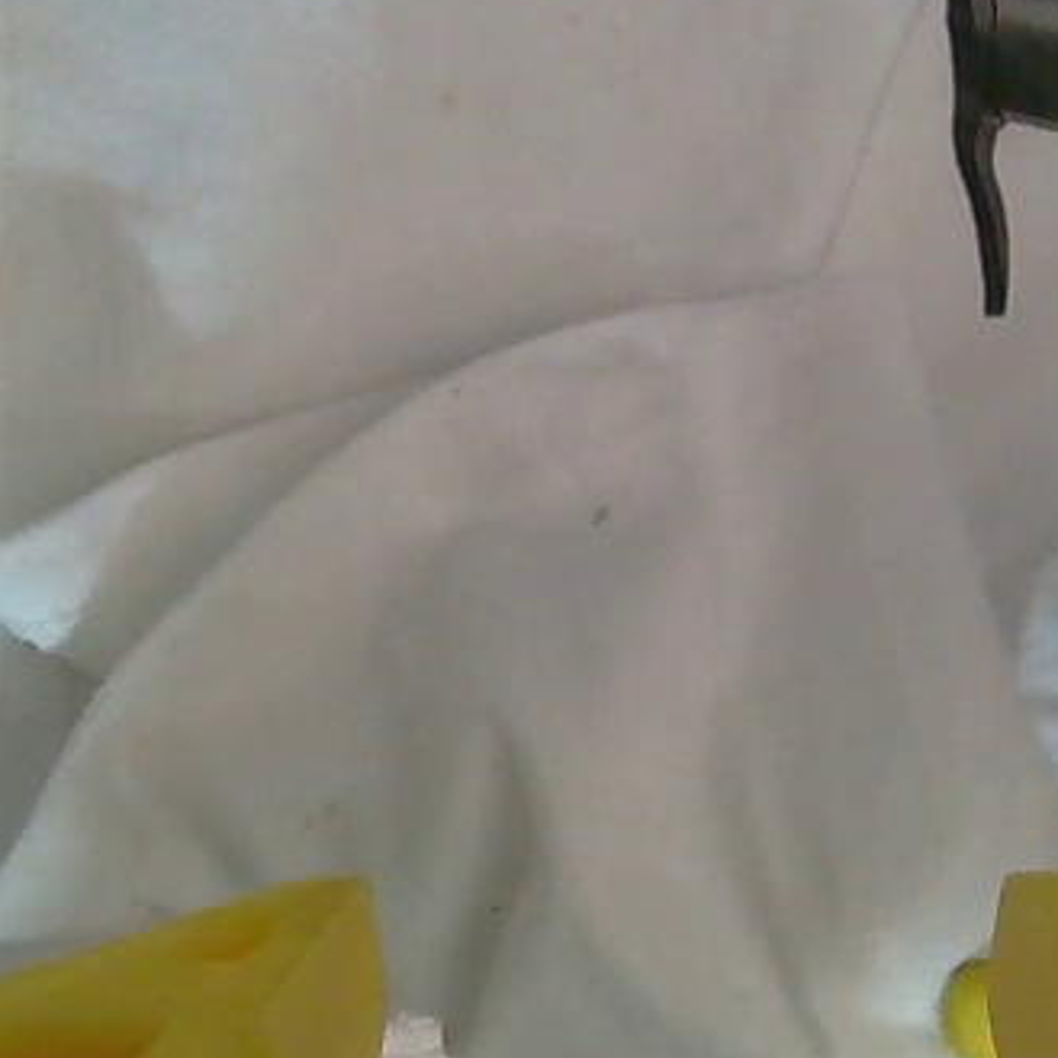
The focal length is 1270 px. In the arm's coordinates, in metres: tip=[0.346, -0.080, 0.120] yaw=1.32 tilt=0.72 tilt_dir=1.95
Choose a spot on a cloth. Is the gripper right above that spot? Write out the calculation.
Cloth: pixel (448, 438)
Spot straight below the gripper: (294, 707)
Gap right in the image ≈ 0.023 m
Gap up in the image ≈ 0.035 m
Image right, in the arm's axes = (cos(yaw), sin(yaw)) = (cos(1.32), sin(1.32)) = (0.248, 0.969)
Image up, in the arm's axes = (-sin(yaw), cos(yaw)) = (-0.969, 0.248)
Move = gap right * image right + gap up * image up = 0.023 * (0.248, 0.969) + 0.035 * (-0.969, 0.248) = (-0.028, 0.031) m
New position = tip + move = (0.346, -0.080) + (-0.028, 0.031) = (0.318, -0.049) m
Distance to move = sqrt((-0.028)^2 + 0.031^2) = 0.042 m
Lined up (within 0.02 m)? 0.042 >= 0.02, so no
